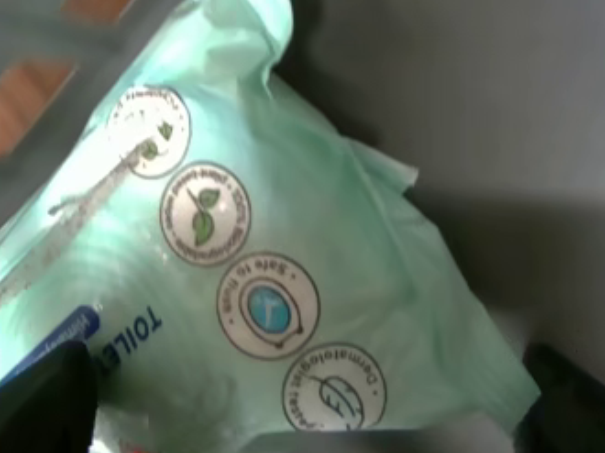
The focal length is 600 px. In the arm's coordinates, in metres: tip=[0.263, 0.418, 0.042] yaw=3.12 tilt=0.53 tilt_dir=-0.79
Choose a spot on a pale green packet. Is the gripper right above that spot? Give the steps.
Pale green packet: at (244, 272)
Going straight down, the gripper lands at: (291, 378)
Offset right in the picture ≈ -0.001 m
Offset up in the picture ≈ 0.021 m
Picture right, in the arm's axes = (cos(yaw), sin(yaw)) = (cos(3.12), sin(3.12)) = (-1.000, 0.022)
Picture up, in the arm's axes = (-sin(yaw), cos(yaw)) = (-0.022, -1.000)
Move = offset right × picture right + offset up × picture up = -0.001 × (-1.000, 0.022) + 0.021 × (-0.022, -1.000) = (0.001, -0.021) m
Target = tip + move = (0.263, 0.418) + (0.001, -0.021) = (0.264, 0.397) m
Length of the move = √(0.001² + (-0.021)²) = 0.021 m
Lined up (within 0.02 m)? 0.021 ≥ 0.02, so no
